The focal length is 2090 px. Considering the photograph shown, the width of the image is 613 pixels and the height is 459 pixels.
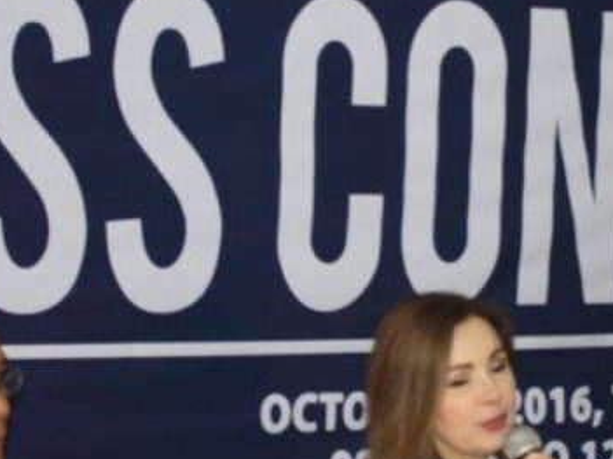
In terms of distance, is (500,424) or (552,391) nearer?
(500,424)

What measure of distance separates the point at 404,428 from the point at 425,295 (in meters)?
0.20

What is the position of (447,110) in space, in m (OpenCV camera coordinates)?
(0.27, -0.23, 4.03)

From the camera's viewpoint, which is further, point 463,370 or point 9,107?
point 9,107

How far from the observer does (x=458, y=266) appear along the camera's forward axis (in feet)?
13.3

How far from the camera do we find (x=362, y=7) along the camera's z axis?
13.0 feet

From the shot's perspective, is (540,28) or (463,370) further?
(540,28)

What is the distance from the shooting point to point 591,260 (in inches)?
164

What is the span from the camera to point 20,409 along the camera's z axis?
3.75m

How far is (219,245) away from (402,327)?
0.79 meters

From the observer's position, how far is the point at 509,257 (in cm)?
409

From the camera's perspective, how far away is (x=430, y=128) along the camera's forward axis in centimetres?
401

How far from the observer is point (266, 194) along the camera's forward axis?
3896 mm

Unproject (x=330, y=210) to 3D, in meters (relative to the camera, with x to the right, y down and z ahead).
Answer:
(0.05, -0.04, 3.95)

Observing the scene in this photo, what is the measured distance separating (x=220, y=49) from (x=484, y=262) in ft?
2.23

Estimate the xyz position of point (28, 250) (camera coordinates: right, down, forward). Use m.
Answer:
(-0.49, 0.04, 3.72)

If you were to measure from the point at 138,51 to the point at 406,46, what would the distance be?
0.53 metres

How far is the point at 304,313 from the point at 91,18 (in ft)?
2.24

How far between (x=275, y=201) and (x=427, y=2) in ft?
1.61

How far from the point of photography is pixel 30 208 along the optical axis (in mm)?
3720

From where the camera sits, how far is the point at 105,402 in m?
3.80
